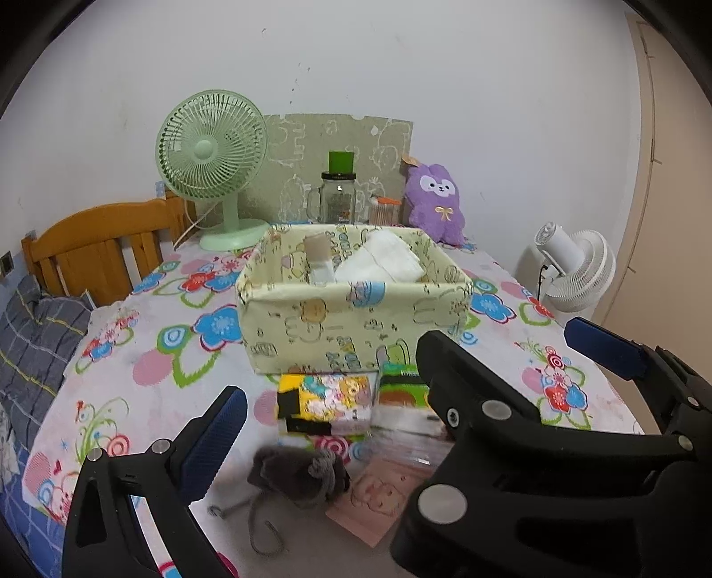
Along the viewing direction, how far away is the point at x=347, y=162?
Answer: 48.8 centimeters
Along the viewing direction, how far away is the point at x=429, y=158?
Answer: 61.2 centimeters
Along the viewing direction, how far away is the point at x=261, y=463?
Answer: 13.0 centimeters
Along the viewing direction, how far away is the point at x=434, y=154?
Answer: 60.6 centimeters
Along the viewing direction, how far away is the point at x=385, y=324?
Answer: 22.7 centimeters
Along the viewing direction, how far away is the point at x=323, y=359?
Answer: 23.7 centimeters
